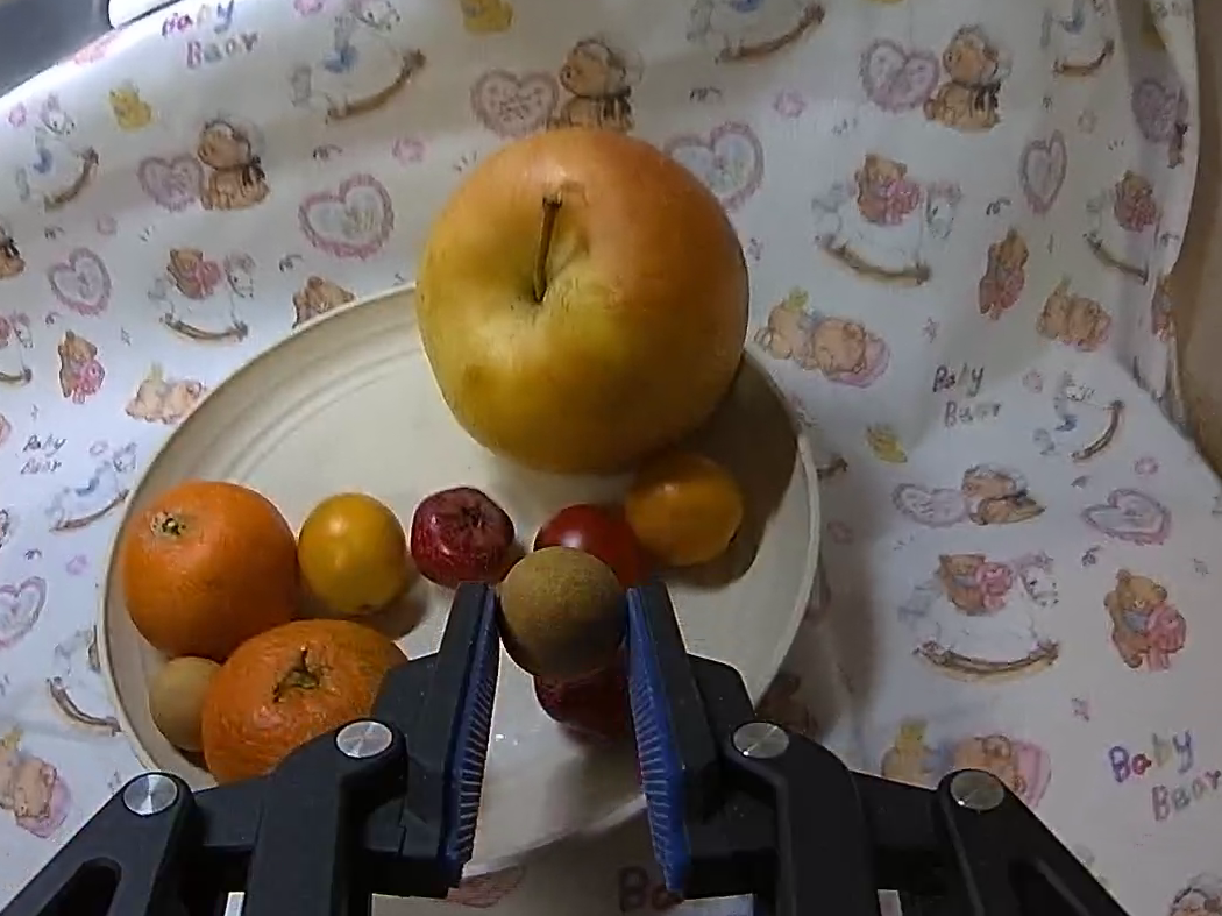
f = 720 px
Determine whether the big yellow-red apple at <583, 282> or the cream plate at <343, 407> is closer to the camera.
big yellow-red apple
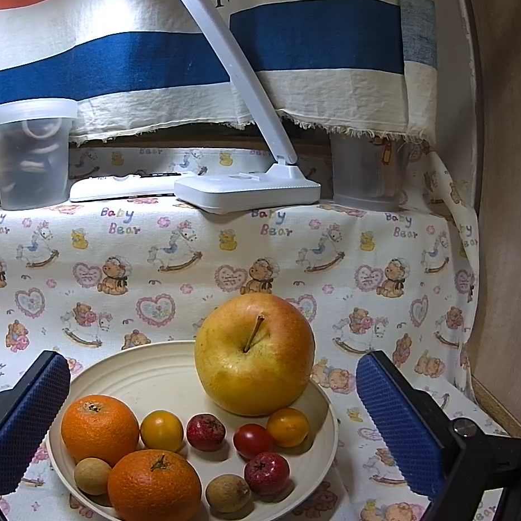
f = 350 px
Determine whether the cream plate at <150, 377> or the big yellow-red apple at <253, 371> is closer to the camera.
big yellow-red apple
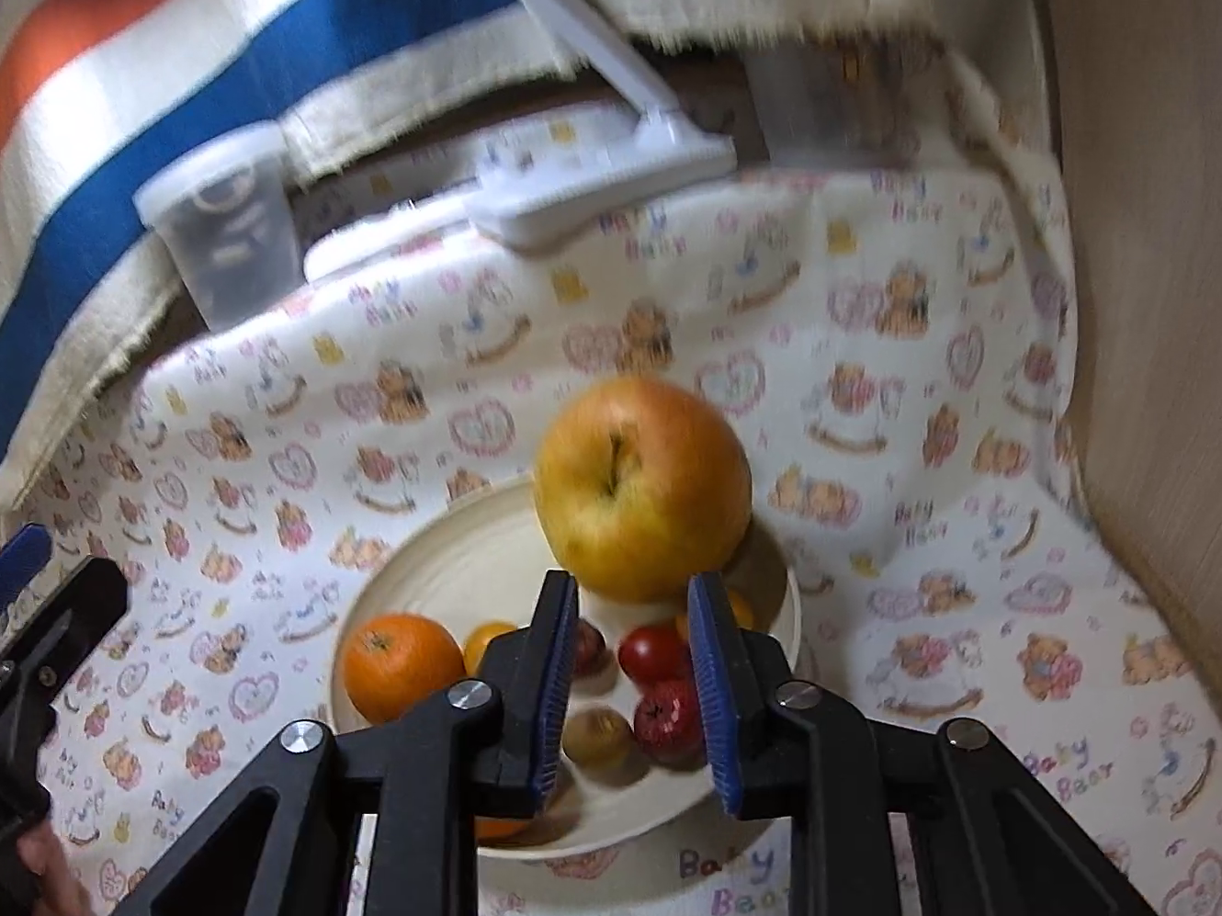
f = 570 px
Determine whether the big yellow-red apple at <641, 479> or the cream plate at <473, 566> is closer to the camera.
big yellow-red apple
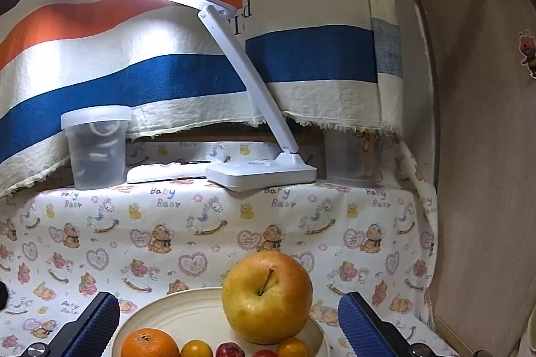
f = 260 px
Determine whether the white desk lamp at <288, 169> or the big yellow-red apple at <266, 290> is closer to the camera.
big yellow-red apple
